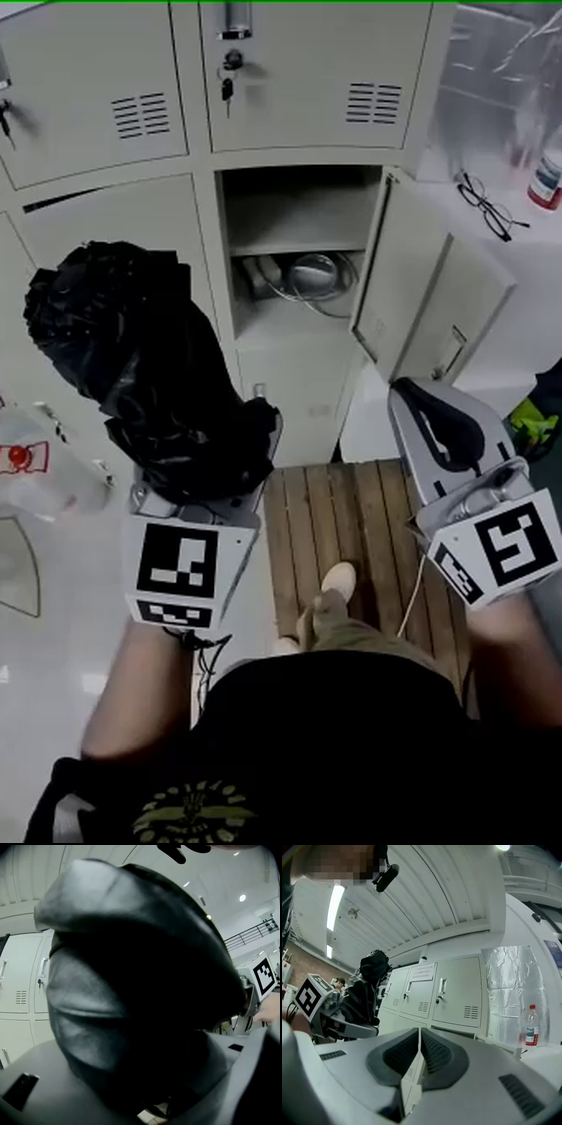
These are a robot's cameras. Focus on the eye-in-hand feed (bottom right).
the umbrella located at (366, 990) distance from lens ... 15.4 cm.
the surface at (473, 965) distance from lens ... 45.1 cm.
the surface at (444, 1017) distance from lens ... 43.2 cm.
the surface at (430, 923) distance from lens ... 127.8 cm.
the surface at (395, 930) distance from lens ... 150.3 cm.
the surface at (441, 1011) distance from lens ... 45.6 cm.
